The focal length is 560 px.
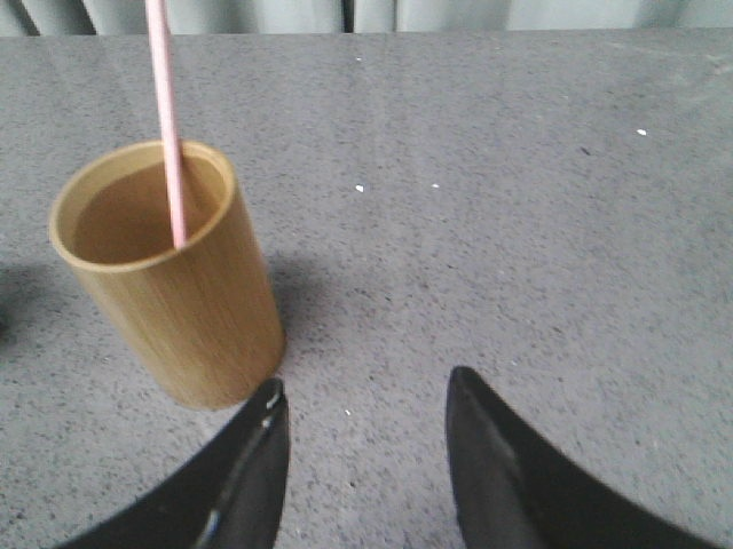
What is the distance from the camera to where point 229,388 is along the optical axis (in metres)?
0.304

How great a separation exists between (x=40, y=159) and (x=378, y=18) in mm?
344

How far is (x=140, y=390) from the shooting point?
0.331 m

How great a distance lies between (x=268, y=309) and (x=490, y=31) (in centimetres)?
41.3

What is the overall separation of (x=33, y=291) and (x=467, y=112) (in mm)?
361

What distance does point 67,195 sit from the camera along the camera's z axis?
253 mm

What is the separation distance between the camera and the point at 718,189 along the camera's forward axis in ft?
1.347

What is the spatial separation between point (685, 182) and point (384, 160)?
0.732 feet

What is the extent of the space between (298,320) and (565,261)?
18.0 centimetres

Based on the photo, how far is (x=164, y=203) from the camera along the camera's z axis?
0.962ft

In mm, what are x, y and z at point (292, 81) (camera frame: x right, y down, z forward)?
(-66, -169, 531)

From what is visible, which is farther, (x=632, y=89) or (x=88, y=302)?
(x=632, y=89)

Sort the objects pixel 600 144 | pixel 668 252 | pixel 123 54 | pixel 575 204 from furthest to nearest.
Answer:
pixel 123 54 > pixel 600 144 > pixel 575 204 > pixel 668 252

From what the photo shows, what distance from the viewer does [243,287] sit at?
264 millimetres

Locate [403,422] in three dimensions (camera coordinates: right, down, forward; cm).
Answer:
(2.2, 8.8, 30.9)

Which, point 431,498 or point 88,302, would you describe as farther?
point 88,302

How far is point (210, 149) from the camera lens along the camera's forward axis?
0.267 meters

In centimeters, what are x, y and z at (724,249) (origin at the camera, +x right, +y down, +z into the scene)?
(23.8, -0.8, 37.4)

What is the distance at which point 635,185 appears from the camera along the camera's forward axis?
41.8 centimetres

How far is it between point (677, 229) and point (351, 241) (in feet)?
0.733

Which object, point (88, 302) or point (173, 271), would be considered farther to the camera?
point (88, 302)

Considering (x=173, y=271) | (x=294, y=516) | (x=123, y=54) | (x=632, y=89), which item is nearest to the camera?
(x=173, y=271)

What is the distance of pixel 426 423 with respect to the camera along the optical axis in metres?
0.308
